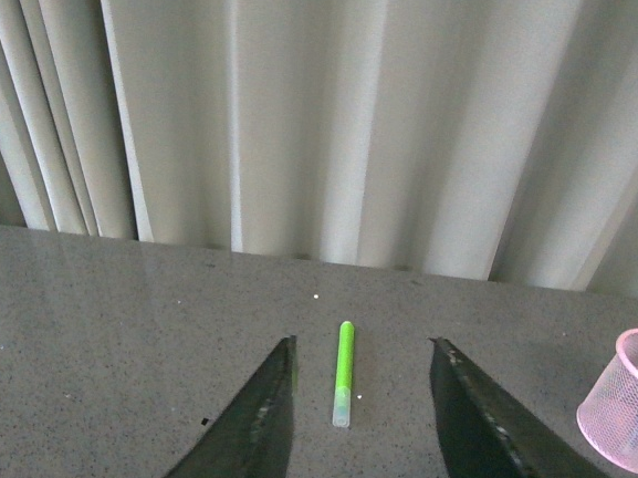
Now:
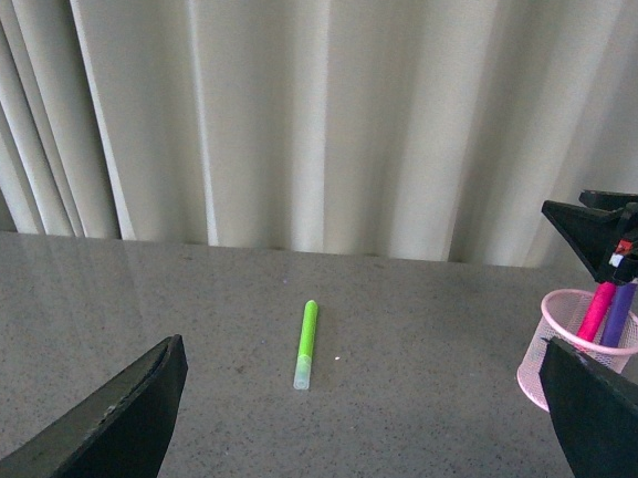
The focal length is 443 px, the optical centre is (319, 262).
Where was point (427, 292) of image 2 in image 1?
[469, 315]
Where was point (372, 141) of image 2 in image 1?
[418, 148]
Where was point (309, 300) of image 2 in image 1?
[344, 320]
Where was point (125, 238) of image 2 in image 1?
[142, 239]
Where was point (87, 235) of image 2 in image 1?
[102, 234]
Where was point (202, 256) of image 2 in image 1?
[226, 263]
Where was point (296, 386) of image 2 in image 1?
[335, 423]
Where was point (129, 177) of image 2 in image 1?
[151, 175]
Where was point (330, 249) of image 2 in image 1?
[362, 261]
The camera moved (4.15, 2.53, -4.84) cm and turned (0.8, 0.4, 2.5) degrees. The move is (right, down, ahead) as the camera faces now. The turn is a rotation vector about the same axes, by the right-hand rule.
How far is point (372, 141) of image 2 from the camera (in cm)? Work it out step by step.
Same point in image 1: (418, 148)
Lens distortion: small
Without the rotation = (418, 148) rotated by (-0.8, -0.4, -2.5) degrees = (410, 151)
Disparity in x = 410 - 372 = 38 px
Pixels from centre = 410 - 319 = 91 px
Depth = (focal length * move right - pixels from centre * move ahead) / disparity = (443 * 4.15 - 91 * (-4.84)) / 38 = (1838.45 - (-440.44)) / 38 = 2278.89 / 38 = 60.0 cm
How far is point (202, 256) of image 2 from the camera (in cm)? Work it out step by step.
Same point in image 1: (226, 263)
Lens distortion: small
Without the rotation = (226, 263) rotated by (-0.8, -0.4, -2.5) degrees = (223, 273)
Disparity in x = 223 - 202 = 21 px
Pixels from centre = 223 - 319 = -96 px
Depth = (focal length * move right - pixels from centre * move ahead) / disparity = (443 * 4.15 - (-96) * (-4.84)) / 21 = (1838.45 - 464.64) / 21 = 1373.81 / 21 = 65.4 cm
